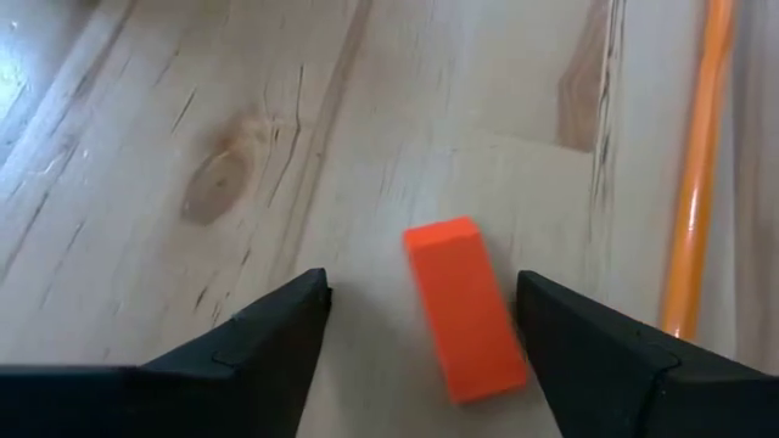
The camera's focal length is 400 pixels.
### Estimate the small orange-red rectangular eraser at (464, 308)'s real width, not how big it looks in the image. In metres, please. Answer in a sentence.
Edge to edge, the small orange-red rectangular eraser at (464, 308) spans 0.019 m.

